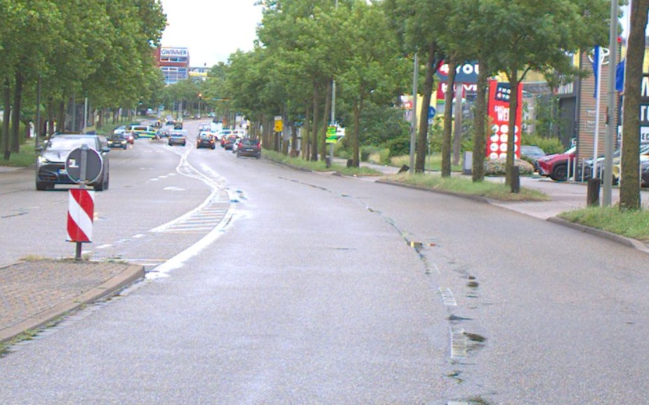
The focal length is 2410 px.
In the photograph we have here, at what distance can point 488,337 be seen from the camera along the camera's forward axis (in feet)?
62.8

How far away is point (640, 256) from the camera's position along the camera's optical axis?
1310 inches

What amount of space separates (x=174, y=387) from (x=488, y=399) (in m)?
1.88

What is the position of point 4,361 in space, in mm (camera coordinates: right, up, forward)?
(-2076, -1027, 15567)

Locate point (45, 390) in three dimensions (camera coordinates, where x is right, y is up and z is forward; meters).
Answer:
(-1.63, -1.09, 14.01)

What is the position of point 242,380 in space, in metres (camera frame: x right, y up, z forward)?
(-0.52, -1.12, 15.24)

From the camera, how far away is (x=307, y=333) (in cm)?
1884

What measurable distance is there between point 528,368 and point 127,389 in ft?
11.2

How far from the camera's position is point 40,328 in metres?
18.1

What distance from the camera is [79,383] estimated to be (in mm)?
14518

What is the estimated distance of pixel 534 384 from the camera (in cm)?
1529

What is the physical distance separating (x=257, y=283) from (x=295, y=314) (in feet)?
14.8

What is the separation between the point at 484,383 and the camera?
15.3 meters

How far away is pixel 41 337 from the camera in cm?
1784

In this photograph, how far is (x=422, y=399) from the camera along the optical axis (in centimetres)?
1423
